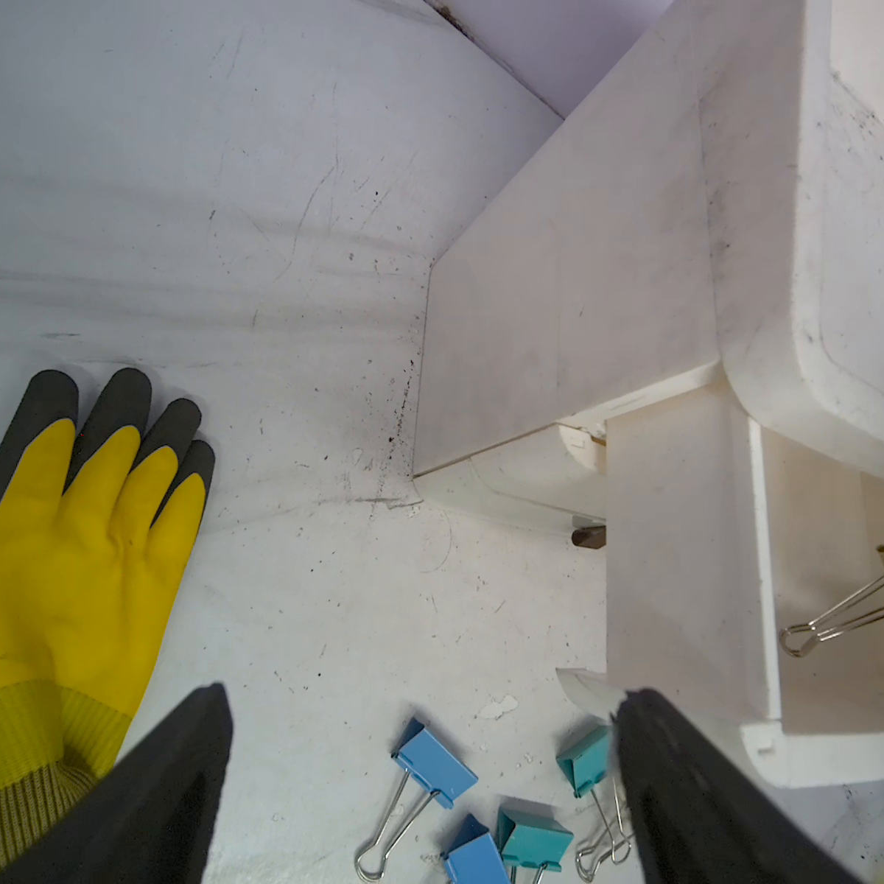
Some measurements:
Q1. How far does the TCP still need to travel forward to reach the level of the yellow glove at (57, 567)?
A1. ~11.9 centimeters

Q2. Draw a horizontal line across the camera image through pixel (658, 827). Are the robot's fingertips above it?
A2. yes

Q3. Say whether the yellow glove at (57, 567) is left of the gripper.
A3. yes

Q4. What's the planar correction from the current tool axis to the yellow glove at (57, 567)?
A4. left by 17.6 centimeters, then down by 6.9 centimeters

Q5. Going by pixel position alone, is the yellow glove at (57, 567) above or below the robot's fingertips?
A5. above

